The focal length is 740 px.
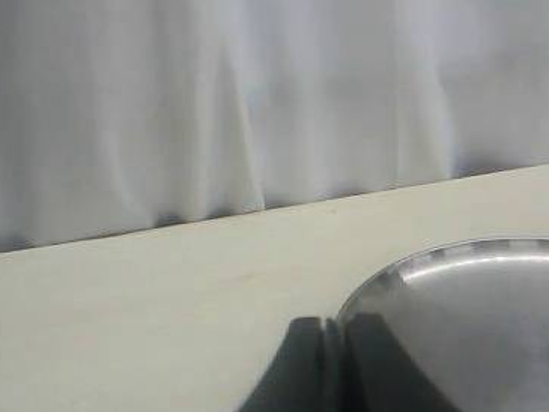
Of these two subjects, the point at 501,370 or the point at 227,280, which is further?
the point at 227,280

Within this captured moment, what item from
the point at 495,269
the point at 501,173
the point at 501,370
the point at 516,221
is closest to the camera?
the point at 501,370

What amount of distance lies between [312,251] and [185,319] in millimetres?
125

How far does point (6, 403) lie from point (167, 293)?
14.3cm

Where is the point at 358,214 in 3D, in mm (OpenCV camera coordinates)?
(77, 8, 668)

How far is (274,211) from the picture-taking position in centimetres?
69.8

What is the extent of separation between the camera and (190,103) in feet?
2.131

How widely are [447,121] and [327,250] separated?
18.8 cm

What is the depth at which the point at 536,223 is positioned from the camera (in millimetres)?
608

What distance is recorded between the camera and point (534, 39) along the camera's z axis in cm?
67.1

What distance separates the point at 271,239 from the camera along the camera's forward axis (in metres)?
0.643

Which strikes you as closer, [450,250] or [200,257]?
[450,250]

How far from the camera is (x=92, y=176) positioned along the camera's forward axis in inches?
26.49

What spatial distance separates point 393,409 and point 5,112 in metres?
0.612

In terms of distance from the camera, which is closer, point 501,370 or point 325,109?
point 501,370

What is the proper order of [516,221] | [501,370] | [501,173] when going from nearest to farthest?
[501,370] < [516,221] < [501,173]

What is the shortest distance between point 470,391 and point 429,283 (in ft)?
0.395

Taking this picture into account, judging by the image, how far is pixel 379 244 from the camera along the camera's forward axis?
613 mm

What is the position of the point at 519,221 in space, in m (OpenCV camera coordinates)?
(0.208, 0.013, 0.615)

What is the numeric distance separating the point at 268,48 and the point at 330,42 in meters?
0.055

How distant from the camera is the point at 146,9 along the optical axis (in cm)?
61.1

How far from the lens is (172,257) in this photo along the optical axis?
2.098 ft

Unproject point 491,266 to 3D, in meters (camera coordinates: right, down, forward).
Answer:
(0.159, 0.045, 0.532)
